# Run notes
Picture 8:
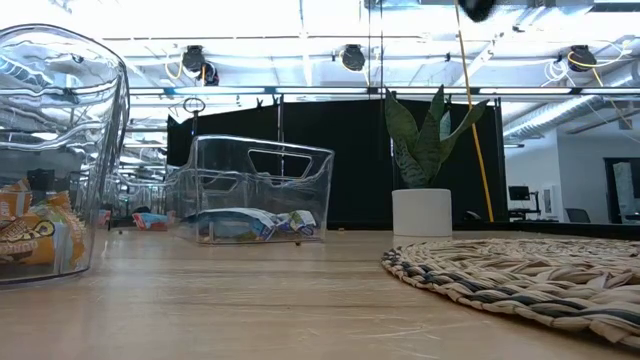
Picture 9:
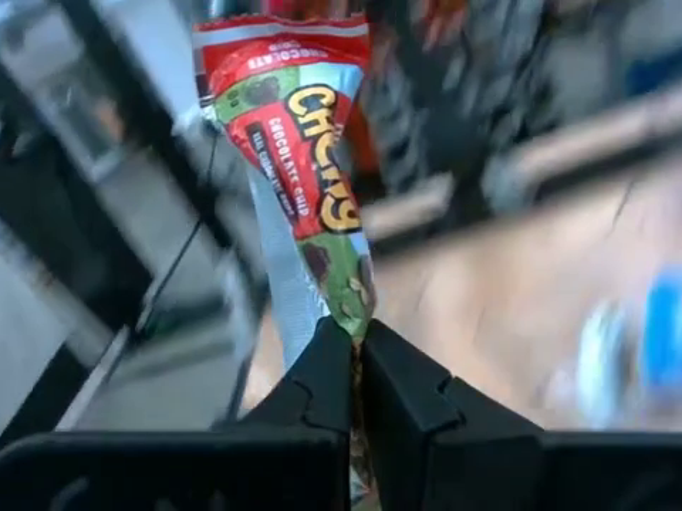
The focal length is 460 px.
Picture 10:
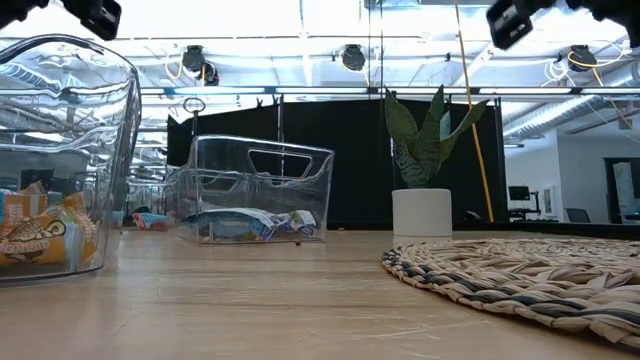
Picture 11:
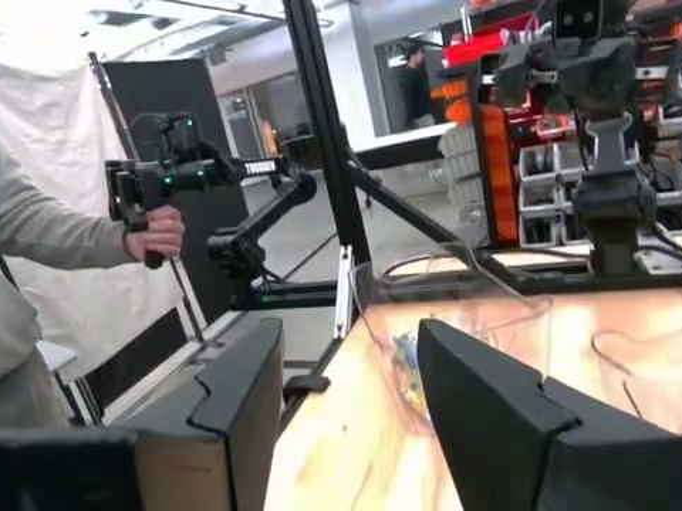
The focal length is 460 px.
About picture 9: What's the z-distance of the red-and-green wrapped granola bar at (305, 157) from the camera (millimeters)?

approx. 110 mm

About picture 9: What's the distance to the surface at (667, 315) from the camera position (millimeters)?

approx. 416 mm

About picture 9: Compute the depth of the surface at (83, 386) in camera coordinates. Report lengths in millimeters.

approx. 2312 mm

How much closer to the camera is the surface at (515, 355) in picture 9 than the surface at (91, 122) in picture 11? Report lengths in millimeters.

1751 mm

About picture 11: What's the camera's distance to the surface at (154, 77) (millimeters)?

approx. 2622 mm

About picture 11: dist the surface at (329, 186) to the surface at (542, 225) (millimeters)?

approx. 1764 mm

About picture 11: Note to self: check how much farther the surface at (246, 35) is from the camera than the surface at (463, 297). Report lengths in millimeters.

approx. 4038 mm

